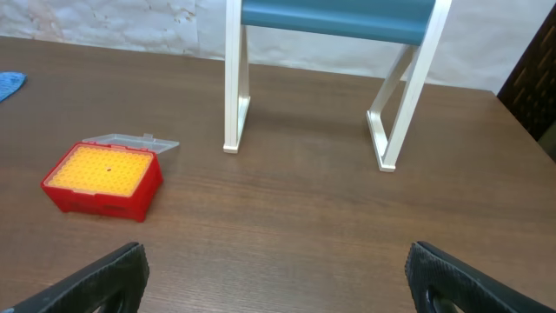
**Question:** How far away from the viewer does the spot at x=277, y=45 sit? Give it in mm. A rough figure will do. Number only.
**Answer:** 715

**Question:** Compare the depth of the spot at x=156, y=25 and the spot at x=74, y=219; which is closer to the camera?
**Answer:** spot at x=74, y=219

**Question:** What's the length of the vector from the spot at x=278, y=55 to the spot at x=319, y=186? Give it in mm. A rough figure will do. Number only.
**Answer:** 408

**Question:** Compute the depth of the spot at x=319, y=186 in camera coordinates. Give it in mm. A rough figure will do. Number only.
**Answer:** 477

